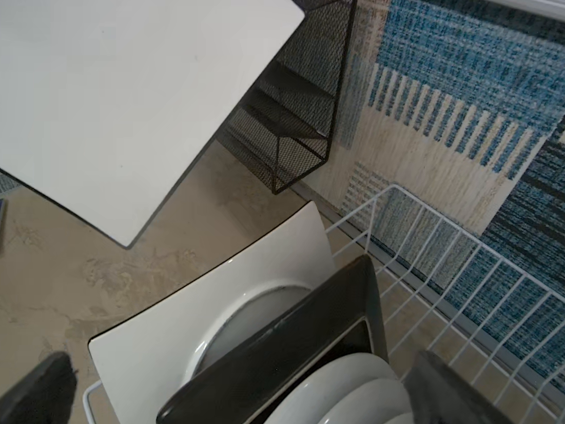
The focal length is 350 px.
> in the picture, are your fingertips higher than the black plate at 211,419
Yes.
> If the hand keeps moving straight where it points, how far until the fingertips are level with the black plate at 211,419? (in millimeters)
67 mm more.
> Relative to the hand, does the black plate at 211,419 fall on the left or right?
For the black plate at 211,419, it's left.
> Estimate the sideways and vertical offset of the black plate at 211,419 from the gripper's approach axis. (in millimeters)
It's 17 mm left and 132 mm down in the gripper's frame.
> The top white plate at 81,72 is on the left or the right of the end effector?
Hmm, left.
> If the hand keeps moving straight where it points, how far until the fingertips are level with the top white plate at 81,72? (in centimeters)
The top white plate at 81,72: 18.6 cm.
